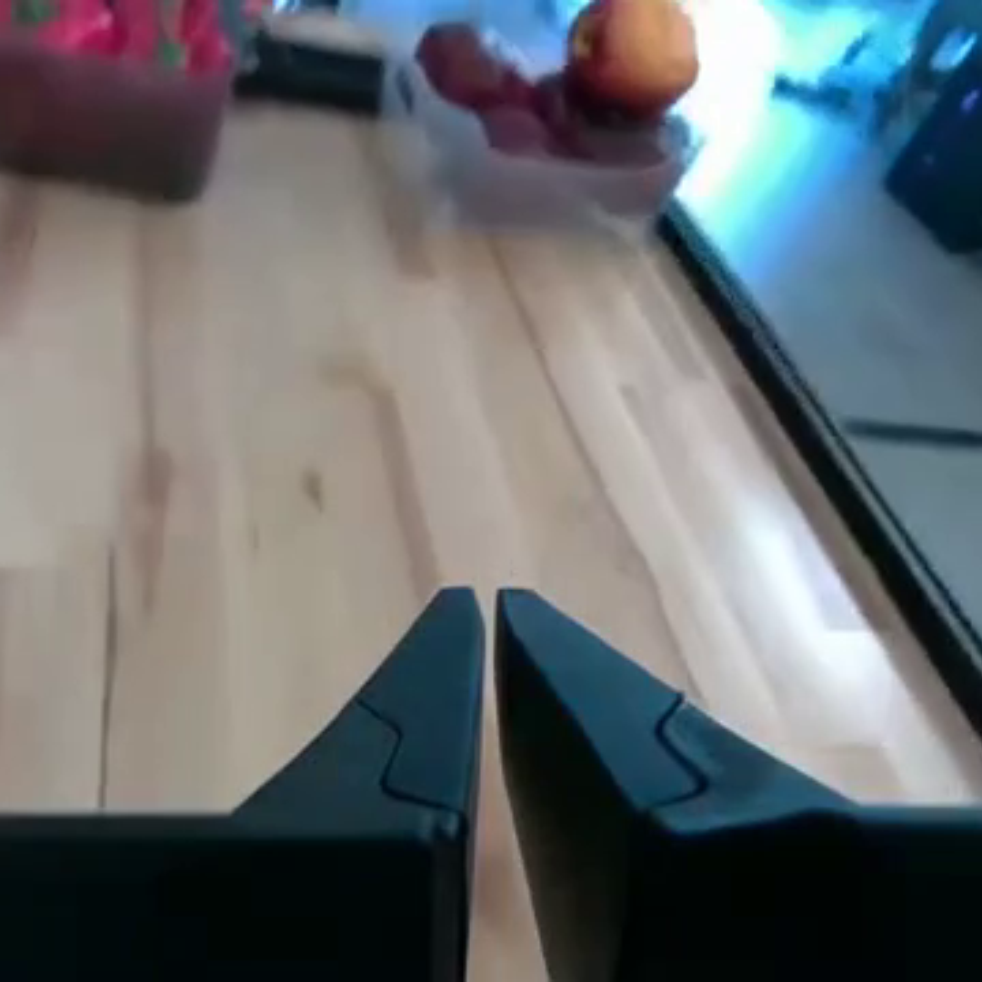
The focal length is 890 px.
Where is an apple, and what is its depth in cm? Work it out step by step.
Position in the image: (634, 45)
Endpoints: (568, 60), (696, 60)
Size in the image = 696 − 568 = 128 px
Physical size ≈ 8.1 cm
Depth = focal length × physical size / size in the image = 890 × 8.1 / 128 = 56.3 cm
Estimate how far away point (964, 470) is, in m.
2.102
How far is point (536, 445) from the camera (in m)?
0.447
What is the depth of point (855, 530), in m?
0.457
